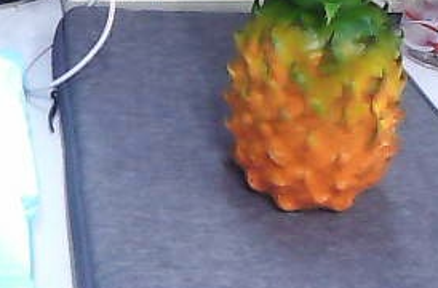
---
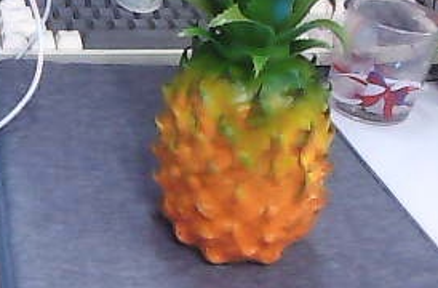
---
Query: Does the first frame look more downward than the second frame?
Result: Yes.
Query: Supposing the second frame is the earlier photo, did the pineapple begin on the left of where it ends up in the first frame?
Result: Yes.
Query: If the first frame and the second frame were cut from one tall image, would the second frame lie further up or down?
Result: Up.
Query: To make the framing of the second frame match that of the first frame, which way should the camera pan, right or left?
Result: Left.
